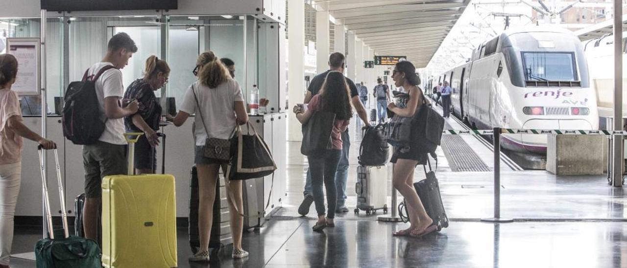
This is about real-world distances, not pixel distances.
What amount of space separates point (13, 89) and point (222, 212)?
2.20m

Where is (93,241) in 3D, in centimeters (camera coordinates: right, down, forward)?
(-149, 73, 550)

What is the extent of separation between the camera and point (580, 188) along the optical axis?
1205 centimetres

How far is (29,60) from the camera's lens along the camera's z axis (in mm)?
7465

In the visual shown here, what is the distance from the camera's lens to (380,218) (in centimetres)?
899

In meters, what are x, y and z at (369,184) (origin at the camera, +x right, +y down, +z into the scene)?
(0.65, 0.59, 9.52)

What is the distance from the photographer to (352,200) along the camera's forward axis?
1091 cm

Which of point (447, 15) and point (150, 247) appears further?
point (447, 15)

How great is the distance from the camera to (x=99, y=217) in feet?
22.5

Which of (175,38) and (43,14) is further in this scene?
(175,38)

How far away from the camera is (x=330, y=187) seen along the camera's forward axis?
26.6ft

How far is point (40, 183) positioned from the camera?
28.4 feet

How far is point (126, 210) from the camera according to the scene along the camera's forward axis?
19.4 ft

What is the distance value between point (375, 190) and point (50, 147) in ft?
15.2

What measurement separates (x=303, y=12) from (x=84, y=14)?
1460 centimetres

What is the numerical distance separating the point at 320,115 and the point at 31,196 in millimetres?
3287

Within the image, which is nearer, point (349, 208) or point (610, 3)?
point (349, 208)

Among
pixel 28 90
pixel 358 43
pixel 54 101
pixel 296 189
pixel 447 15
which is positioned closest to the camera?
pixel 28 90

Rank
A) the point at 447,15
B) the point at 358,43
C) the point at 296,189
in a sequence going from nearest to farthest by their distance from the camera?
the point at 296,189 < the point at 447,15 < the point at 358,43

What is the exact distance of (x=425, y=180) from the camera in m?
8.33

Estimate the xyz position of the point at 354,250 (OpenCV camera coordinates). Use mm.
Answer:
(366, 1046, 7305)

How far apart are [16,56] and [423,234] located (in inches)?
165

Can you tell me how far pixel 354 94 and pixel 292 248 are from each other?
2.27 m
